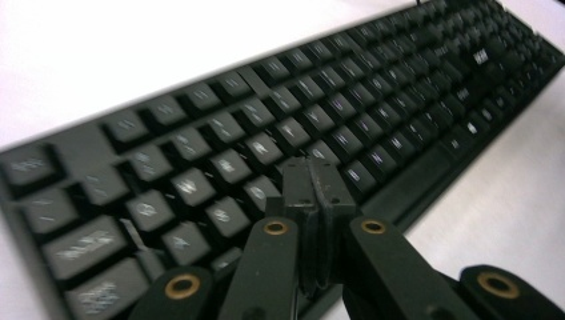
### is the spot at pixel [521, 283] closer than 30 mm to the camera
no

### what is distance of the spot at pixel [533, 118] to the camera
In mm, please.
around 244 mm

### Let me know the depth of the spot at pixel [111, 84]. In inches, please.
around 6.4 in

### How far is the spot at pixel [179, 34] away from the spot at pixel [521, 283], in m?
around 0.214 m

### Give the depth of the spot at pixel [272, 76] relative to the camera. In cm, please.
around 16.4 cm

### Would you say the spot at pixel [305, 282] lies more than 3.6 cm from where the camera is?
yes

